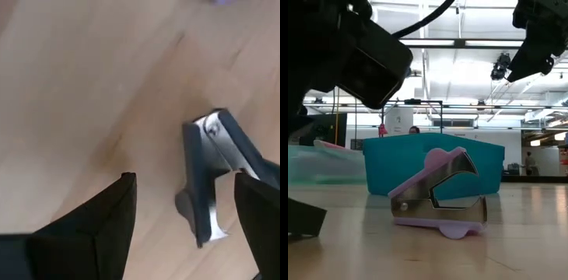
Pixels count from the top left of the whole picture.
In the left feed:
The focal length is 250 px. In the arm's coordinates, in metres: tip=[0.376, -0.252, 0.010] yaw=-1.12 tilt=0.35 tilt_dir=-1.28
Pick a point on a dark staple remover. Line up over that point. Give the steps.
Dark staple remover: pixel (213, 175)
Going straight down, the gripper lands at: (179, 176)
Offset right in the picture ≈ 0.012 m
Offset up in the picture ≈ 0.002 m
Picture right, in the arm's axes = (cos(yaw), sin(yaw)) = (cos(-1.12), sin(-1.12)) = (0.436, -0.900)
Picture up, in the arm's axes = (-sin(yaw), cos(yaw)) = (0.900, 0.436)
Move = offset right * picture right + offset up * picture up = 0.012 * (0.436, -0.900) + 0.002 * (0.900, 0.436) = (0.007, -0.010) m
Target = tip + move = (0.376, -0.252) + (0.007, -0.010) = (0.383, -0.262) m
Length of the move = sqrt(0.007^2 + (-0.010)^2) = 0.012 m
Lined up before the move (within 0.02 m)? 0.012 < 0.02, so yes
